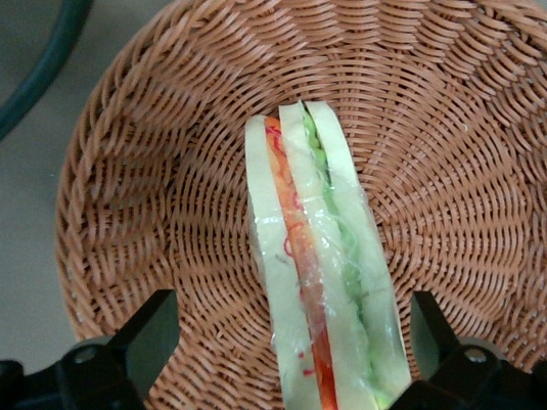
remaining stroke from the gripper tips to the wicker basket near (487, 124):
0.077 metres
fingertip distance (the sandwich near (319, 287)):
0.017 metres
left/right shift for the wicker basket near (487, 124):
0.105 metres right
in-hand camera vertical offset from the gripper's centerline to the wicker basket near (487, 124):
0.067 metres up
